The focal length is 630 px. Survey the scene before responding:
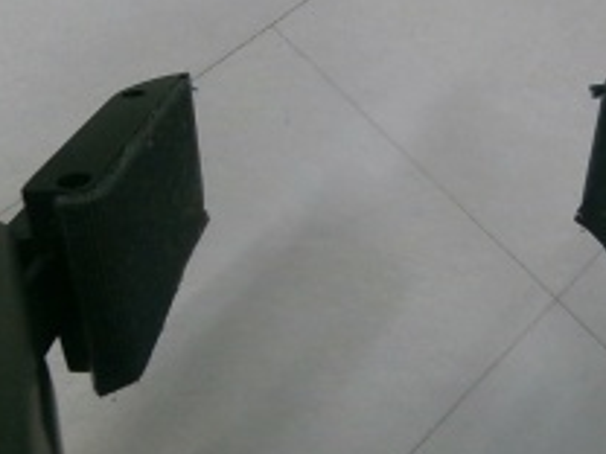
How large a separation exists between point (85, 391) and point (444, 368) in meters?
0.070

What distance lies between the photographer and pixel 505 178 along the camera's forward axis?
140 millimetres

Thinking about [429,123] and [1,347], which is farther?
[429,123]

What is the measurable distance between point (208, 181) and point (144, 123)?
0.051 metres

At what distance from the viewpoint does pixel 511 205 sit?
138 mm

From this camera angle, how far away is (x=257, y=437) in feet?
0.406

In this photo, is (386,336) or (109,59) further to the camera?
(109,59)

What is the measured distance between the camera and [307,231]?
0.137 meters

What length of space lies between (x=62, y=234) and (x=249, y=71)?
8.3 centimetres

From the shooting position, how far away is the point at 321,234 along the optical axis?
5.40 inches

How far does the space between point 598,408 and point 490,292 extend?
0.100 ft

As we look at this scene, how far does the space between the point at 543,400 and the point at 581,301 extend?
0.022 m

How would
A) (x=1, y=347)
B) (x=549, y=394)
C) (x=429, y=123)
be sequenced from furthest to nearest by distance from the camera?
(x=429, y=123)
(x=549, y=394)
(x=1, y=347)

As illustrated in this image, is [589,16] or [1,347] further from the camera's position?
[589,16]

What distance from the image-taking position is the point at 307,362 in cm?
12.8

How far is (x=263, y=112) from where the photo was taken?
147 mm

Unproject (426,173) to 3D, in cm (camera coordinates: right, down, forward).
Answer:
(2.8, -1.2, 14.1)

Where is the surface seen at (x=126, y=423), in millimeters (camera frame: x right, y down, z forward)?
(-33, 37, 125)

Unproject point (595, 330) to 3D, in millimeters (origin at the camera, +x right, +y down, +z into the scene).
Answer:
(61, 21, 128)

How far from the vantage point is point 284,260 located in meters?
0.135

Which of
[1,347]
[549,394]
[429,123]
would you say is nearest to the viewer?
[1,347]

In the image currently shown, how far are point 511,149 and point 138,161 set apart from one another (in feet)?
0.295

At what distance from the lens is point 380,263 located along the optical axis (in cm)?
13.4
